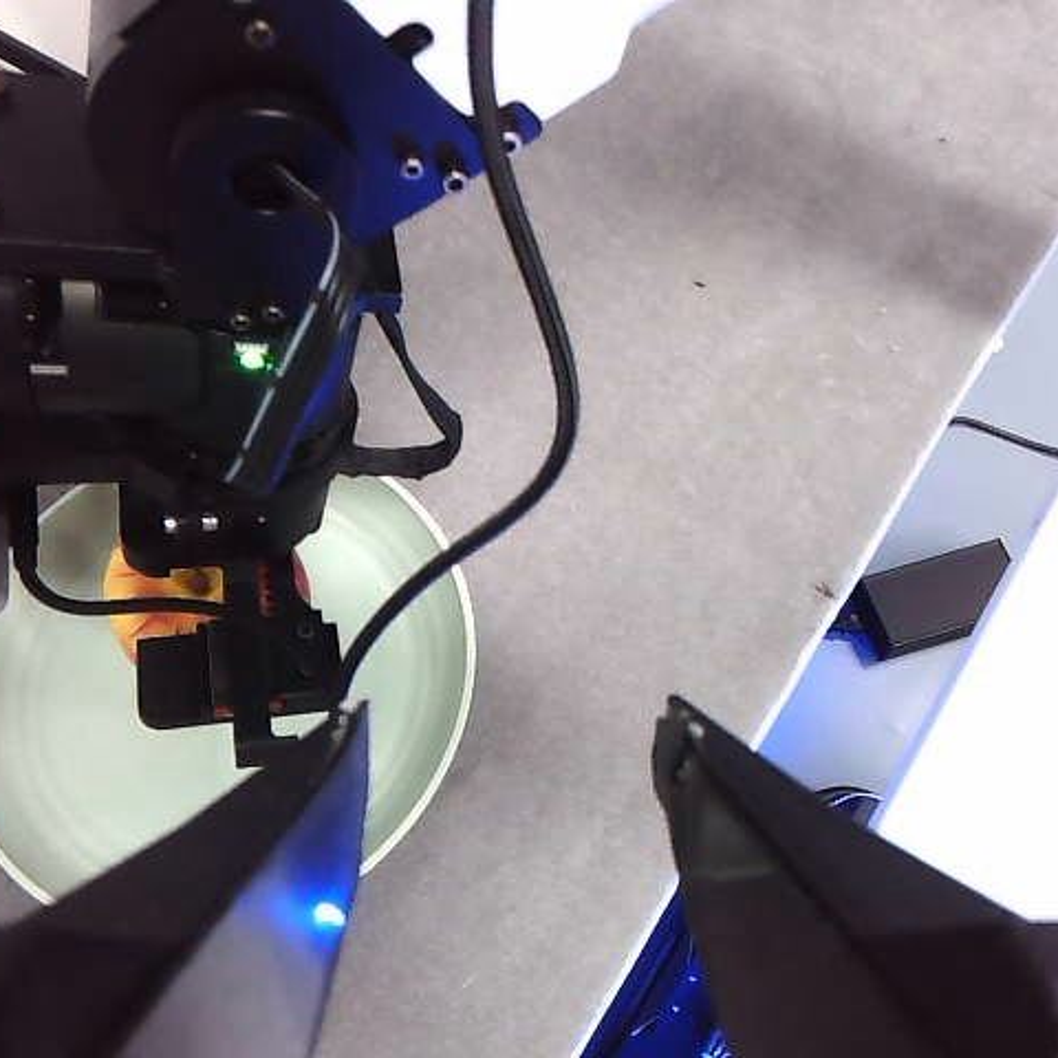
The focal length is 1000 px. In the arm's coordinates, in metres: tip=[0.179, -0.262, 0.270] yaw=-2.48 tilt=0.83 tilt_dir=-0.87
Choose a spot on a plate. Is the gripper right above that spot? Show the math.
Plate: pixel (422, 638)
Where the gripper would land: (550, 931)
Offset right in the image: about -0.051 m
Offset up in the image: about 0.112 m
Image right, in the arm's axes = (cos(yaw), sin(yaw)) = (cos(-2.48), sin(-2.48)) = (-0.789, -0.614)
Image up, in the arm's axes = (-sin(yaw), cos(yaw)) = (0.614, -0.789)
Move = offset right * image right + offset up * image up = -0.051 * (-0.789, -0.614) + 0.112 * (0.614, -0.789) = (0.109, -0.057) m
Goal = tip + move = (0.179, -0.262) + (0.109, -0.057) = (0.288, -0.319) m
Length of the move = sqrt(0.109^2 + (-0.057)^2) = 0.123 m
Lined up (within 0.02 m)? 0.123 >= 0.02, so no
